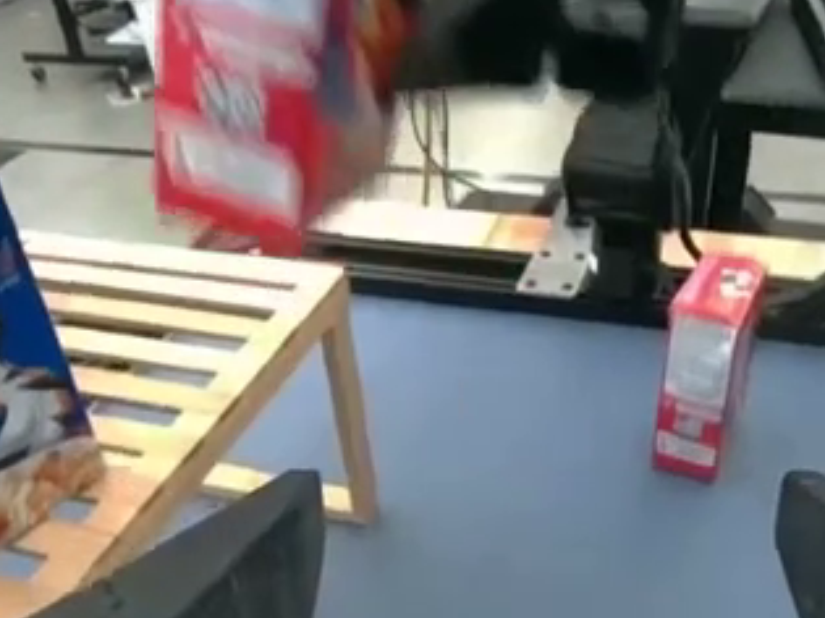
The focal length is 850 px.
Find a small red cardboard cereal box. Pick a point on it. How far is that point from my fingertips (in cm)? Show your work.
Where the fingertips would meet: pixel (555, 507), depth ≈ 11.0 cm
Small red cardboard cereal box: pixel (711, 315), depth ≈ 47.1 cm
Ahead = object depth - fingertip depth = 47.1 - 11.0 = 36.1 cm
Right of the fingertips ≈ 12.0 cm
Down from the fingertips ≈ -4.3 cm
Straight-line distance = √(ahead² + right² + down²) = √(36.1² + 12.0² + (-4.3)²) = 38.3 cm
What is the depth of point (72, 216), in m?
2.927
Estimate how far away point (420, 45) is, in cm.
24.7
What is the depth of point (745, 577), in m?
0.470
